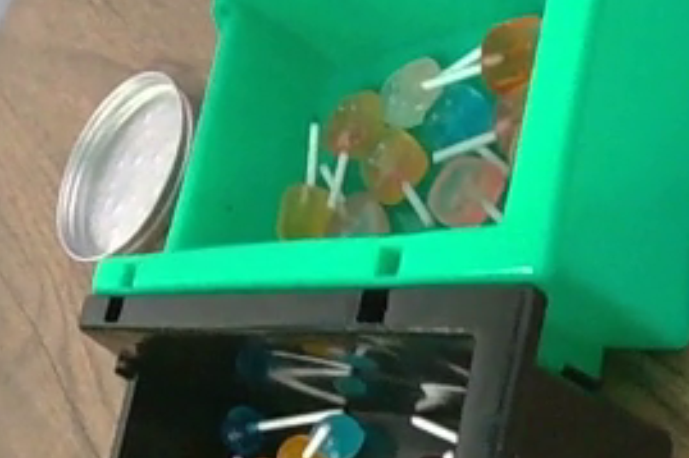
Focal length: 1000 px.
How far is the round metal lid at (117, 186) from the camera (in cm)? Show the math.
Real span ~ 8.4 cm
Endpoints: (96, 259), (152, 73)
Span in pixels = sqrt((152 - 96)**2 + (259 - 73)**2) = 194 px
Distance = focal length * real span / span in pixels = 1000 * 8.4 / 194 = 43.3 cm
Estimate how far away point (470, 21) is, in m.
0.301
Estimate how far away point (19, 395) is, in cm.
44.5
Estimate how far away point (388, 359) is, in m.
0.215
